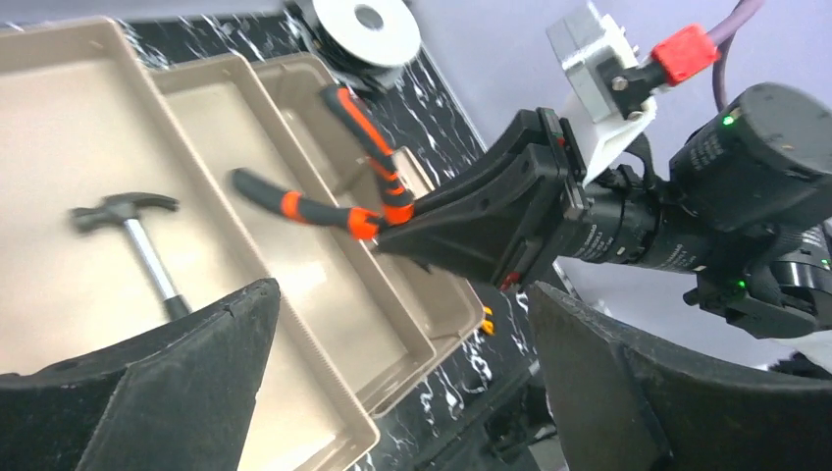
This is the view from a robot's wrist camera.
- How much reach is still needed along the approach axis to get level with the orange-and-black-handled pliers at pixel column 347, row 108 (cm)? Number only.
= 9.9
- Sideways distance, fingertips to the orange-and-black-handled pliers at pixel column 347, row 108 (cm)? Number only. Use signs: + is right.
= -2.7
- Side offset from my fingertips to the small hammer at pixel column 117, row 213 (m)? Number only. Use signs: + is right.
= -0.203
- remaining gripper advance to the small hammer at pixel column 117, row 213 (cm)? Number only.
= 12.1
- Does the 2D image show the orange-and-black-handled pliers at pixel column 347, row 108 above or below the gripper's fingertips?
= above
